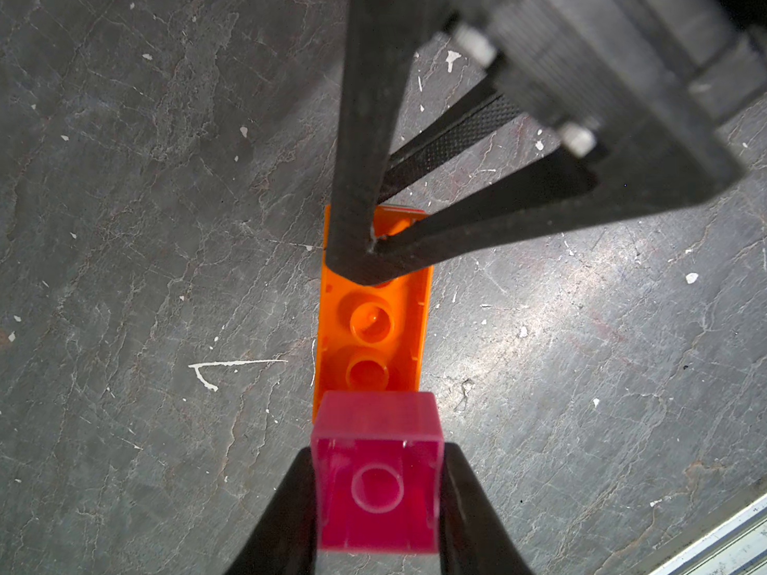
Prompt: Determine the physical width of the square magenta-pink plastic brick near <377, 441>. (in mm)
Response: 29 millimeters

